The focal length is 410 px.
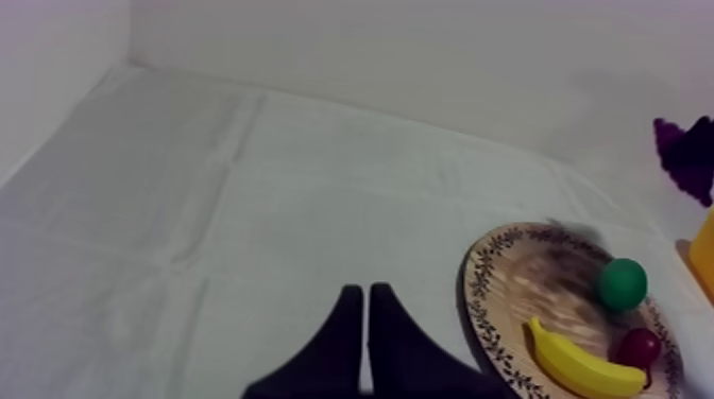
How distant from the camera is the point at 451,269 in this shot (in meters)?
0.42

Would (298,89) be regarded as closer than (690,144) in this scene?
No

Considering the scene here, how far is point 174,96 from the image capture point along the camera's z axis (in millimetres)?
572

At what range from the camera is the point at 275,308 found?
0.33 meters

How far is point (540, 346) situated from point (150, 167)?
0.45 m

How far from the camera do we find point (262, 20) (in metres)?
0.60

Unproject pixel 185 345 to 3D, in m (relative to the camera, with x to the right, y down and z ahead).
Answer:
(-0.128, 0.107, 0.275)

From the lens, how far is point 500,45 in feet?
2.08

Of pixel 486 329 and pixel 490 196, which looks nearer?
pixel 486 329

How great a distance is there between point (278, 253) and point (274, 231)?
0.03 meters

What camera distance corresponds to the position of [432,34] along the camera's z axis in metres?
0.62

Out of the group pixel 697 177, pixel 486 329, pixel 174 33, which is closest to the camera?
pixel 486 329

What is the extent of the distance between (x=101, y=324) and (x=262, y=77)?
0.50 metres

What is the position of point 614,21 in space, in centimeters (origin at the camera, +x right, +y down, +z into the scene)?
(48.0, -33.8, 60.0)

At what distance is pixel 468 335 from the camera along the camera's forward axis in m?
0.35

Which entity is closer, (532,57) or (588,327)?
(588,327)

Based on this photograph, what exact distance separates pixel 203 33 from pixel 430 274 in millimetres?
523

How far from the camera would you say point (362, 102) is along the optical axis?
687mm

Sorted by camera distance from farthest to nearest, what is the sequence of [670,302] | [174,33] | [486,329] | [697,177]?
1. [174,33]
2. [670,302]
3. [697,177]
4. [486,329]

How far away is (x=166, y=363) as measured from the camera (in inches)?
10.16

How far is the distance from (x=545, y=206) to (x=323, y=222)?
359 millimetres

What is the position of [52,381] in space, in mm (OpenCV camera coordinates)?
(-216, 127, 212)

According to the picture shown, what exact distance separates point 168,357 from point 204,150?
0.937 ft
